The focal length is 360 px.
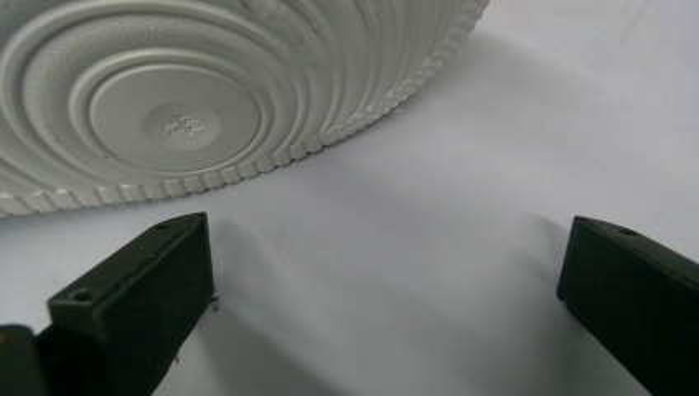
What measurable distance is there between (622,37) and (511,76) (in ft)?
0.173

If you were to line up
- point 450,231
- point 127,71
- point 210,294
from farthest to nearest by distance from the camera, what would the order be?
point 450,231
point 210,294
point 127,71

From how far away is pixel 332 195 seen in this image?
0.113 metres

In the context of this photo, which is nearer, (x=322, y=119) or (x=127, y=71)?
(x=127, y=71)

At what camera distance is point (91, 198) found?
0.098 meters

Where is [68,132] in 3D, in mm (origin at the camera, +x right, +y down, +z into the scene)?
(-58, -14, 74)

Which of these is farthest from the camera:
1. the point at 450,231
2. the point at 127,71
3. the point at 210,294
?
the point at 450,231

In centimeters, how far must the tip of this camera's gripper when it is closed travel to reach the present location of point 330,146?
2.9

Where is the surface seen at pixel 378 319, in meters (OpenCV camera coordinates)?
(0.008, 0.033, 0.097)

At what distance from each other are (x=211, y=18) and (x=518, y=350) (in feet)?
0.340

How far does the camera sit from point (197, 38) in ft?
0.213

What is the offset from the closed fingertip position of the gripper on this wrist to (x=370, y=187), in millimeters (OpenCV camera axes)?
(-2, -10, 2)

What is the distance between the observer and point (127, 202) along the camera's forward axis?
0.101 m

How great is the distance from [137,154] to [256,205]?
36 millimetres

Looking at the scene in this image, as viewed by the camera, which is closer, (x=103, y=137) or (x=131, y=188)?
(x=103, y=137)

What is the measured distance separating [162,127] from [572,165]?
121mm

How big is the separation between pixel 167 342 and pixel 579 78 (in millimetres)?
155

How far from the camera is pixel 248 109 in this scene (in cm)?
8.5

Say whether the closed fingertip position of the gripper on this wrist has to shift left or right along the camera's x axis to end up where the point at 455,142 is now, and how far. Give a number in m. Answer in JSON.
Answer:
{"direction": "right", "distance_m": 0.027}

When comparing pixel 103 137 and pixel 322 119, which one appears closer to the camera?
pixel 103 137

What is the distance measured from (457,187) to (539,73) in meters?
0.061

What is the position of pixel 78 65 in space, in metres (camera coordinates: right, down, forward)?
(-0.048, -0.023, 0.063)

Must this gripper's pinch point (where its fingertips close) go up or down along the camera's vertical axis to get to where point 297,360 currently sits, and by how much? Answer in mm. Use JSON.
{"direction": "down", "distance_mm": 36}

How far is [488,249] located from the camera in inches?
4.14

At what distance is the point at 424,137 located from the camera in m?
0.122

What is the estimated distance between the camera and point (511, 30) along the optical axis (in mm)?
144

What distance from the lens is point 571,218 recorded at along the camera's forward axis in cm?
10.9
